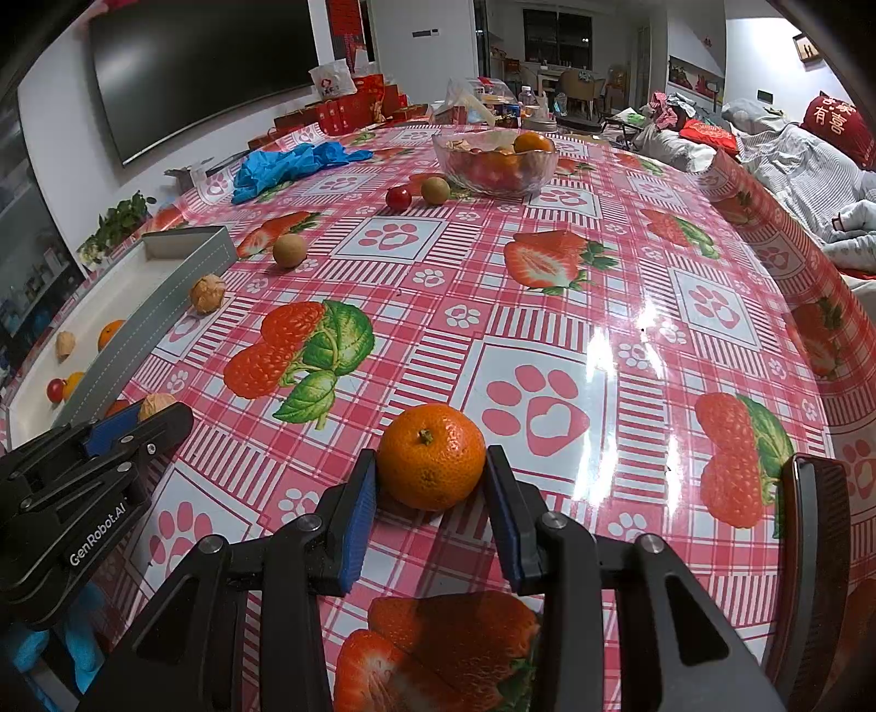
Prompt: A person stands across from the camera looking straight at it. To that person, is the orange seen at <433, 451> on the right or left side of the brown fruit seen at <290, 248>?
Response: left

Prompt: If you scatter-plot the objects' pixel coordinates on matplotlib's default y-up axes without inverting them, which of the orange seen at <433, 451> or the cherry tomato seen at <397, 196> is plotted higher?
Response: the orange

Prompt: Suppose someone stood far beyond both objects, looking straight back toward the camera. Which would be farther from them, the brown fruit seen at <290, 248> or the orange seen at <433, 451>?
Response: the orange

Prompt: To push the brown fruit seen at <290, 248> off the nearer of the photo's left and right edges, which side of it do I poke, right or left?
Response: right

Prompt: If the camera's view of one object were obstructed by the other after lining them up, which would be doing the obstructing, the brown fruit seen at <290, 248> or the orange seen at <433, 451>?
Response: the orange

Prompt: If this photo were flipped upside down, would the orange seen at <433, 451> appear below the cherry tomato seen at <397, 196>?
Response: no

